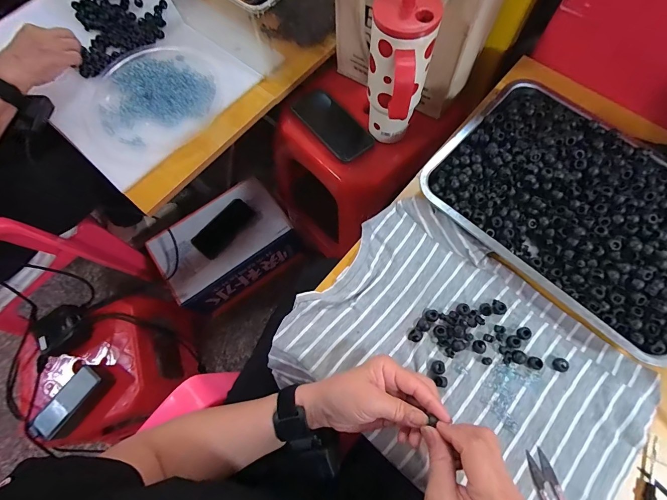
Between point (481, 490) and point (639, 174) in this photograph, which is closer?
point (481, 490)

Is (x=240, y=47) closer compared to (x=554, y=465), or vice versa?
(x=554, y=465)

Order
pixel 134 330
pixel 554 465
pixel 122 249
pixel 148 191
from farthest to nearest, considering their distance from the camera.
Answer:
pixel 122 249
pixel 134 330
pixel 148 191
pixel 554 465

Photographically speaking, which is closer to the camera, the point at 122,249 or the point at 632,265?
the point at 632,265

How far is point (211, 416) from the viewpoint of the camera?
36.7cm

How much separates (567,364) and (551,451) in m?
0.10

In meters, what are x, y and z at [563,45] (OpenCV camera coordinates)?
(0.344, -0.306, 0.496)

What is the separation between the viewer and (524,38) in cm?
58.9

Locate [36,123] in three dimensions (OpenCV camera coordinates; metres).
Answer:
(-0.477, -0.204, 0.533)

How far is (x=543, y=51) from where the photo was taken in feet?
1.69

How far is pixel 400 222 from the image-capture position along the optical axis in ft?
1.49

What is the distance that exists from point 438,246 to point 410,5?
0.974ft

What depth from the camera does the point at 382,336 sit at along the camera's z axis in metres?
0.41

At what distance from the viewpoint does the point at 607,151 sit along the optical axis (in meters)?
0.43

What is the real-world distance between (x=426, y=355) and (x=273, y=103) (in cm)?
49.5

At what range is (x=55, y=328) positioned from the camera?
63.7 centimetres

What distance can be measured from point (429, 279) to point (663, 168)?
335 mm

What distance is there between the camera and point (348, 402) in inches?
13.07

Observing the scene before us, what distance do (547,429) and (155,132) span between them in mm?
694

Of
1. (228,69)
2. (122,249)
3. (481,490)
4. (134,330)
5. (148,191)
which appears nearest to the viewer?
(481,490)

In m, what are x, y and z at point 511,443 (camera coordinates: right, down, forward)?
(0.195, 0.212, 0.364)

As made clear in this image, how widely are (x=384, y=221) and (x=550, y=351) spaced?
0.25m

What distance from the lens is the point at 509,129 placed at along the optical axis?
0.45 m
